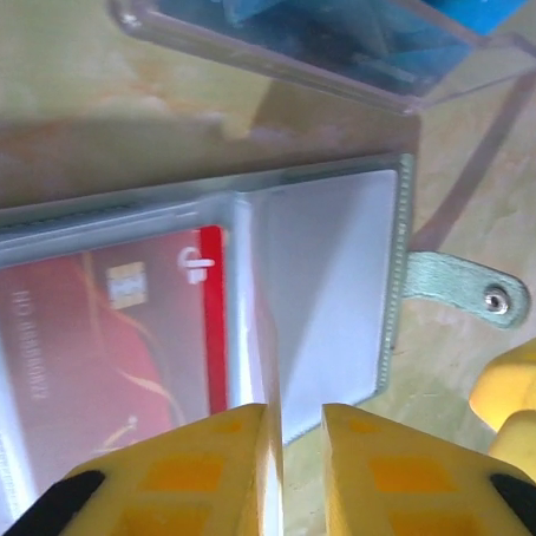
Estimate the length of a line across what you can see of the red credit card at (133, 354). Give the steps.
Actual size ~ 5.4 cm
Opposite edges: (11, 381), (225, 335)
Apparent size = sqrt((225 - 11)**2 + (381 - 335)**2) = 219 px
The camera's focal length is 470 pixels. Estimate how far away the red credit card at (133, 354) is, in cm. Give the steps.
Depth = focal length * actual size / apparent size = 470 * 5.4 / 219 = 11.6 cm
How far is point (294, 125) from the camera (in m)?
0.14
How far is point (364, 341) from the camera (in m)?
0.18
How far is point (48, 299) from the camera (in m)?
0.10
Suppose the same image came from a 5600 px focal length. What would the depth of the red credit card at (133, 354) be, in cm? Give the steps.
Depth = focal length * actual size / apparent size = 5600 * 5.4 / 219 = 138.1 cm
